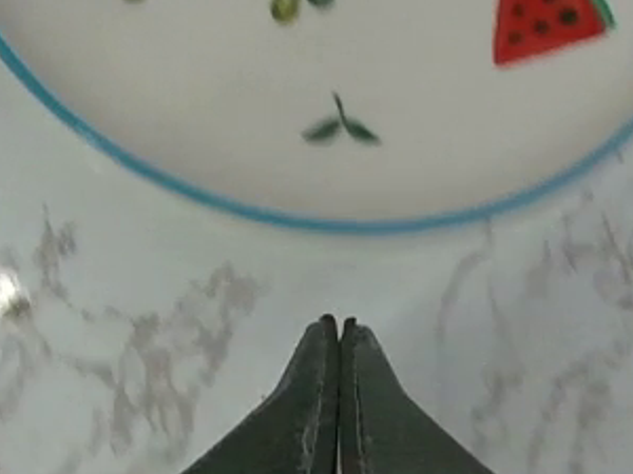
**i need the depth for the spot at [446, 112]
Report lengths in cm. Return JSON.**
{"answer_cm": 21.0}

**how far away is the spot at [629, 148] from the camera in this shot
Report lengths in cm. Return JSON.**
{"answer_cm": 22.2}

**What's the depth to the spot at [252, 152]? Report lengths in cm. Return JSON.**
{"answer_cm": 20.2}

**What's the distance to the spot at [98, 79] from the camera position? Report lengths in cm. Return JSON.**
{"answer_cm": 19.7}

